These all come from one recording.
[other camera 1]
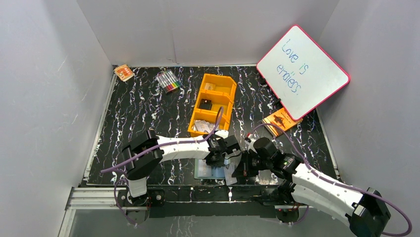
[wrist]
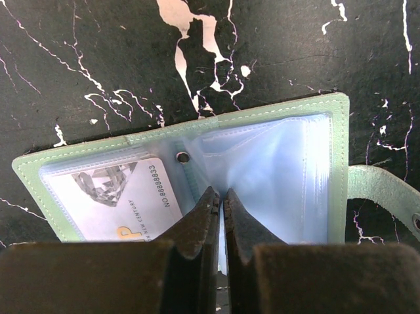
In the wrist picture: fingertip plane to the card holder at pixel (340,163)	6mm.
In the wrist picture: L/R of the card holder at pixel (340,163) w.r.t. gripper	Right.
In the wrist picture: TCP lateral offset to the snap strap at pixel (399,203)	Right: 86mm.
